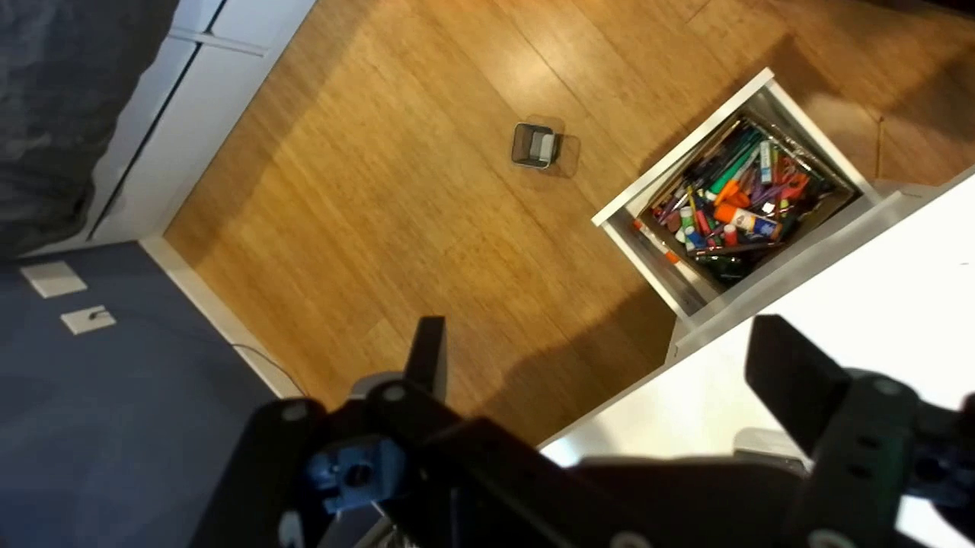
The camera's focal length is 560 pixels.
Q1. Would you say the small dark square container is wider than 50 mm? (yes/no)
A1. yes

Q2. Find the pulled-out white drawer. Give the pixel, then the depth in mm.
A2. <685, 147>, 842 mm

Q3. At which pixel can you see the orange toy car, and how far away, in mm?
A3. I'd need a view that shows the orange toy car, and this one doesn't.

